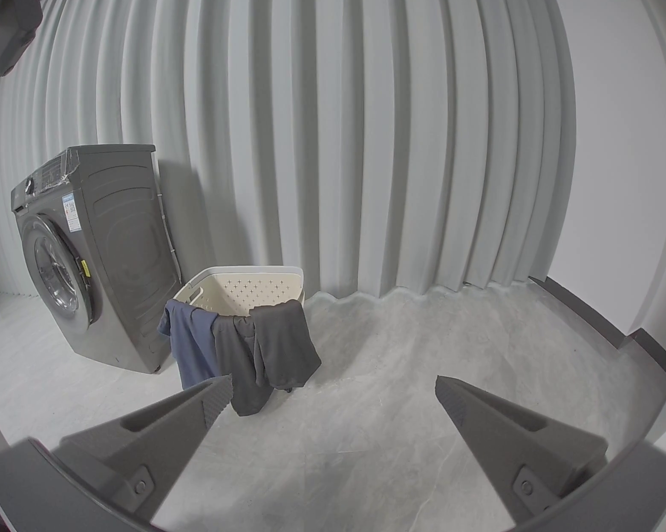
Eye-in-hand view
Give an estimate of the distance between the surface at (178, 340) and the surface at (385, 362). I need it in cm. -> Around 70.7 centimeters.
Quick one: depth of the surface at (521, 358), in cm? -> Depth: 72.7 centimeters.
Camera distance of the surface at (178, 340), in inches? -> It's roughly 21.3 inches from the lens.
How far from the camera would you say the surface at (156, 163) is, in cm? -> It's 76.7 centimeters away.
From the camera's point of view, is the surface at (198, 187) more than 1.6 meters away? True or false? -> false
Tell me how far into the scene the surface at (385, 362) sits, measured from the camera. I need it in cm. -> About 79.0 centimeters.
